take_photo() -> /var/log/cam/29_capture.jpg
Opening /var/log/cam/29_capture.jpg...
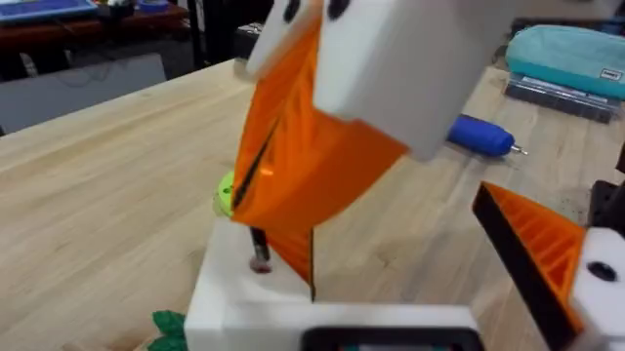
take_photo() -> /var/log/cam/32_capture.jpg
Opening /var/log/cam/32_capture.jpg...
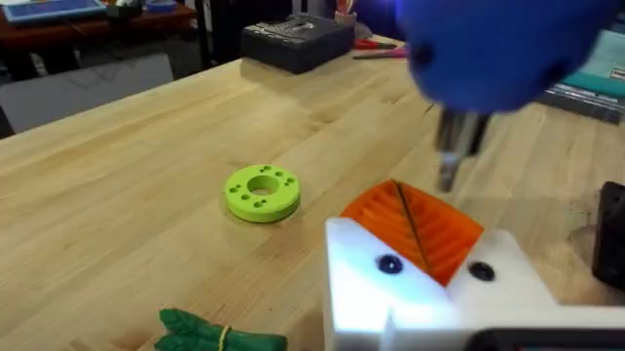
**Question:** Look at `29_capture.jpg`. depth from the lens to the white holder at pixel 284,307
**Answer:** 0.101 meters

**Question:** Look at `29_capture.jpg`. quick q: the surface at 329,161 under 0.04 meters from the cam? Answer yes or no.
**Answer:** no

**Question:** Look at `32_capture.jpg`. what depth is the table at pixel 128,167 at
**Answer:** 0.463 meters

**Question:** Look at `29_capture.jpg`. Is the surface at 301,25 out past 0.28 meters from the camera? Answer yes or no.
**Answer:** no

